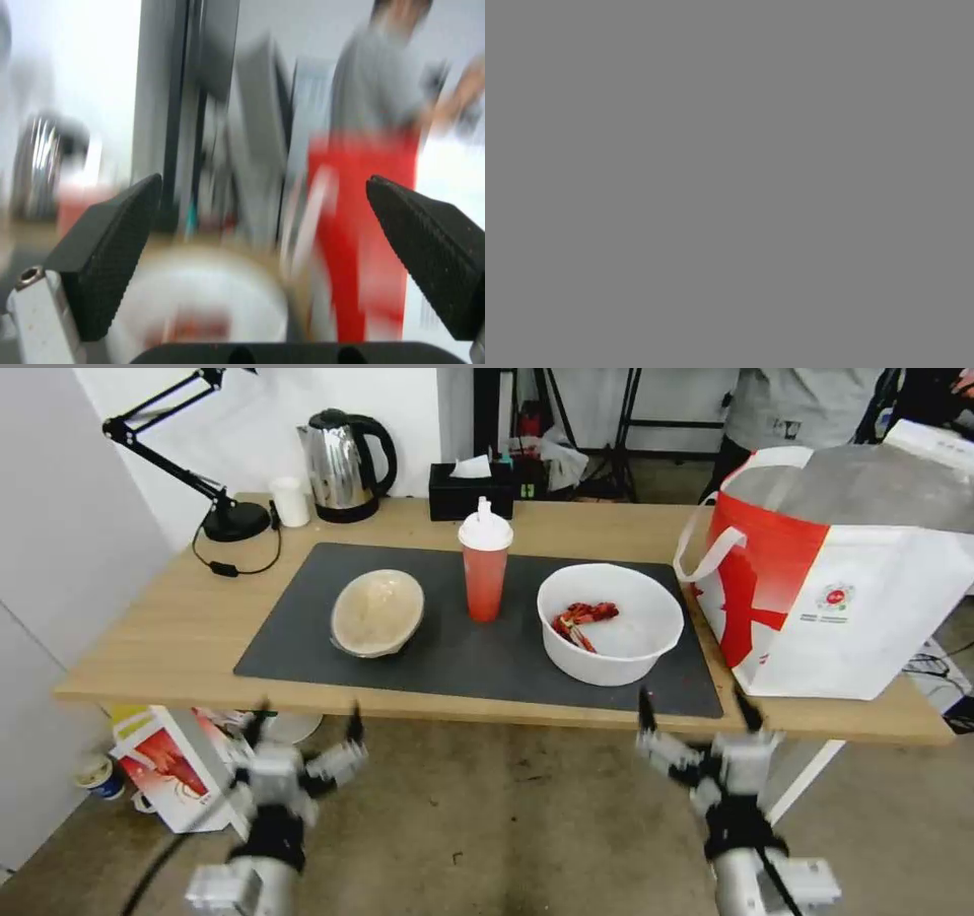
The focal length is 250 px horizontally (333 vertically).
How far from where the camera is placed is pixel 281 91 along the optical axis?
1742mm

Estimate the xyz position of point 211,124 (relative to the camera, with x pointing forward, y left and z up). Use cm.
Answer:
(287.6, 38.4, 50.2)

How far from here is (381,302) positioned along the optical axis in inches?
10.98

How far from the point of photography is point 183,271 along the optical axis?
1.407 feet

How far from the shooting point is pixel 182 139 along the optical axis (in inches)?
45.69

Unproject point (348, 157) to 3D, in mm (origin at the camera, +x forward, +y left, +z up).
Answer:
(298, -128, 22)

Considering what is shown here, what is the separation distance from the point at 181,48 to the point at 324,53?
226.9cm

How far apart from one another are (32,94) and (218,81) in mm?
660

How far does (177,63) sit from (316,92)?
2023 mm

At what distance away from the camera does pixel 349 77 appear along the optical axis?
103.3 centimetres

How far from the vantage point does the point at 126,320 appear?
0.331 metres

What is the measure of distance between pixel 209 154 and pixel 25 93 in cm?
134.7

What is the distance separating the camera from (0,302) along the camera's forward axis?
422mm

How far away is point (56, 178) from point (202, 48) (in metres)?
0.530

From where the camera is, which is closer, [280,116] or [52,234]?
[52,234]

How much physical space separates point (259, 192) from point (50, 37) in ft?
8.127

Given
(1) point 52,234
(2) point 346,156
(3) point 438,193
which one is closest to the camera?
(3) point 438,193

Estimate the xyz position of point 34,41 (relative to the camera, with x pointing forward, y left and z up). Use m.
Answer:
(0.795, 0.685, 0.342)

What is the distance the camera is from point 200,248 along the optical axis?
777 millimetres

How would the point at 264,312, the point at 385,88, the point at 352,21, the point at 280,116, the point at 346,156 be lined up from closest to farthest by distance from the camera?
the point at 346,156 → the point at 264,312 → the point at 385,88 → the point at 280,116 → the point at 352,21

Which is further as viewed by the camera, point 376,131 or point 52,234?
point 376,131

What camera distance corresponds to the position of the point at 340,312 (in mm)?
338

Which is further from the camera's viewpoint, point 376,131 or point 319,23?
point 319,23
